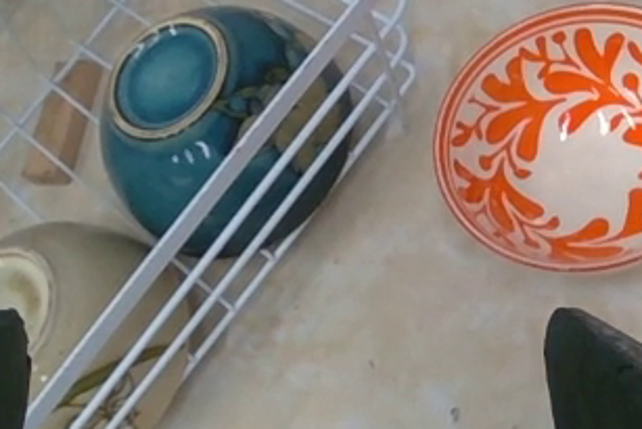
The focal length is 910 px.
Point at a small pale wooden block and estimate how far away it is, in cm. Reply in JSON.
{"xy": [57, 122], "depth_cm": 52.4}
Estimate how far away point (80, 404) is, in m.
0.375
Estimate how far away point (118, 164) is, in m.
0.402
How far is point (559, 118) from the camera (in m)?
0.395
